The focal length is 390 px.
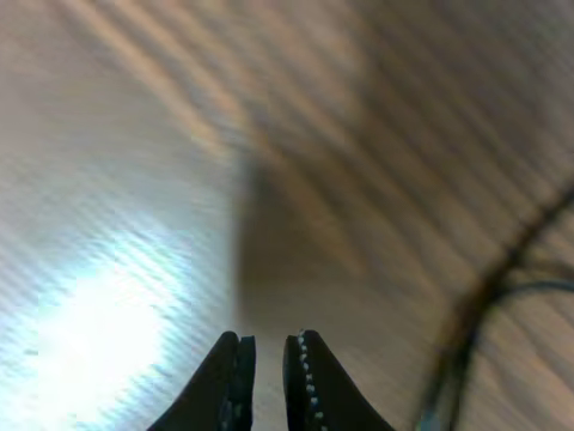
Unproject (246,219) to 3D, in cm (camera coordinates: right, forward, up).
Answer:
(-1.4, 13.7, -0.1)

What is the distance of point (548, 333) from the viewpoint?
5.98 inches

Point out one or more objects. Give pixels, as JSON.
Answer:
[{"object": "black cable", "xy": [501, 287]}]

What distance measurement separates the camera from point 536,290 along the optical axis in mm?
150

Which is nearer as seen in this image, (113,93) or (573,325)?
(113,93)

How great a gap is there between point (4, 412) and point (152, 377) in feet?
0.18

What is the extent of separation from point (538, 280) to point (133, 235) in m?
0.15

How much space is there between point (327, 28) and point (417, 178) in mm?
61

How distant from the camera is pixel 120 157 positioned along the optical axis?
13.1 cm

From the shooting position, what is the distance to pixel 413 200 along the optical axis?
0.465 feet

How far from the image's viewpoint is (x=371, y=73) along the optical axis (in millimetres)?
136

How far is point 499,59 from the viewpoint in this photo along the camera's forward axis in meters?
0.14

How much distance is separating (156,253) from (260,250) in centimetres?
3.7

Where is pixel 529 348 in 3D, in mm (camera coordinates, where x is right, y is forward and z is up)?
(93, 152, -51)

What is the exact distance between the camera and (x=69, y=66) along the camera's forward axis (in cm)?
12.7

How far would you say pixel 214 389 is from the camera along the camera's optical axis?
0.214 feet
